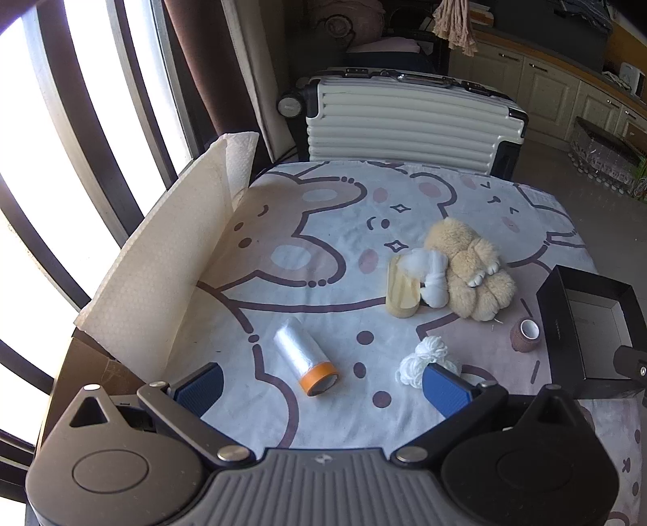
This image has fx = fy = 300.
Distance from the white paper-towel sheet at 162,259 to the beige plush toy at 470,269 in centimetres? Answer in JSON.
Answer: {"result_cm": 39.4}
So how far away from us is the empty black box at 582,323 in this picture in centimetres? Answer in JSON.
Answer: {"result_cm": 34.7}
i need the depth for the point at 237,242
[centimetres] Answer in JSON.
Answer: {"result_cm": 50.0}
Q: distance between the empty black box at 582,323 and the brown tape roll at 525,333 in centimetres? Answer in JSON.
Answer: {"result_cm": 13.7}
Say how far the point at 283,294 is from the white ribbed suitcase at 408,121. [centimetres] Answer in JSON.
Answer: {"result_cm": 43.0}
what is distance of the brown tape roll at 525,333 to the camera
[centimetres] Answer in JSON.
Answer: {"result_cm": 34.2}
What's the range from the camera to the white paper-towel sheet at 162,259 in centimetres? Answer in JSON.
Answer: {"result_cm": 35.0}
